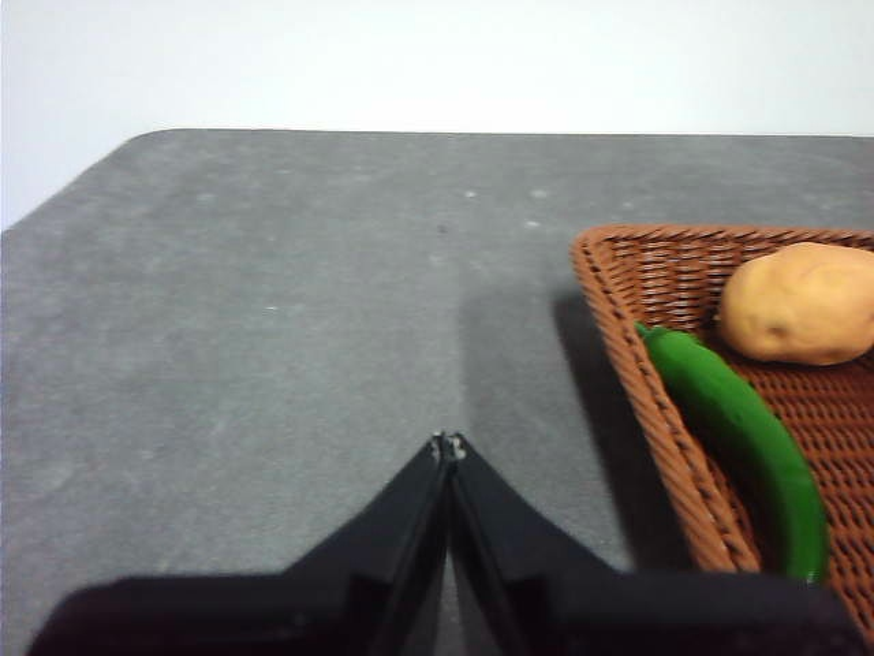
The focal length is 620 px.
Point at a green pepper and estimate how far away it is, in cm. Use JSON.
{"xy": [738, 431], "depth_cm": 26.2}
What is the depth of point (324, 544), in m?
0.086
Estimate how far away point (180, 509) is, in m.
0.264
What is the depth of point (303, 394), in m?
0.329
